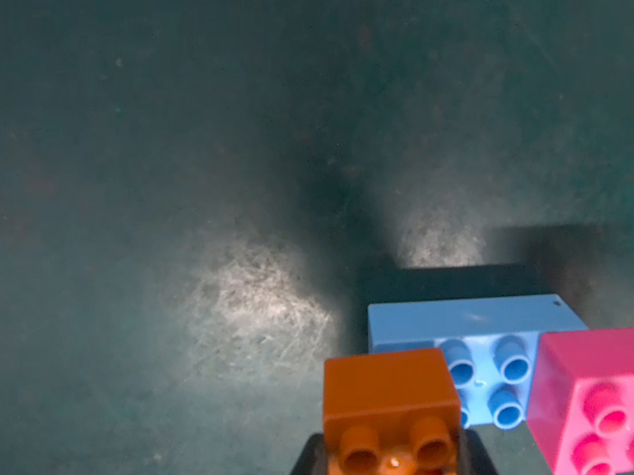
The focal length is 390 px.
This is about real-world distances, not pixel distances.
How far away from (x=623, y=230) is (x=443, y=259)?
55 mm

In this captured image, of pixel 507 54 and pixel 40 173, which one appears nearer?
pixel 507 54

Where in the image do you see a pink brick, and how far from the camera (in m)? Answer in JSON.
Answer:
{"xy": [614, 386], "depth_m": 0.082}

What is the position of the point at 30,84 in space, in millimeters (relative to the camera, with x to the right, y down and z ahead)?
(-63, -32, 101)

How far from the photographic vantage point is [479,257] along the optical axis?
0.108 metres

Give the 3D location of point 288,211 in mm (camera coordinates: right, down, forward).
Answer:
(-7, -7, 108)

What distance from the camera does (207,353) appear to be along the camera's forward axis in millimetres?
126

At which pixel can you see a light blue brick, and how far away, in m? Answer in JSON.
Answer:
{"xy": [475, 321], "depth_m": 0.103}

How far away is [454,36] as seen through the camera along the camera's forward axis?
0.089m

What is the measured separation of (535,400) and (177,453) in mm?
118

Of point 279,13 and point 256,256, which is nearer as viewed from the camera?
point 279,13

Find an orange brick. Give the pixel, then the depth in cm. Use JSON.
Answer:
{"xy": [389, 386], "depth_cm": 8.5}

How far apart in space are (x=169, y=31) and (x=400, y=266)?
77mm

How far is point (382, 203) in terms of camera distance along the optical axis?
4.13 inches

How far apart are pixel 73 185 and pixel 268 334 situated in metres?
0.061

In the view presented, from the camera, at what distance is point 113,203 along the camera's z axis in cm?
11.0

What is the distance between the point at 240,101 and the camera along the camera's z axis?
0.099 metres

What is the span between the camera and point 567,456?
0.090 m

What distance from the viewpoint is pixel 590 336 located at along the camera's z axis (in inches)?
3.64
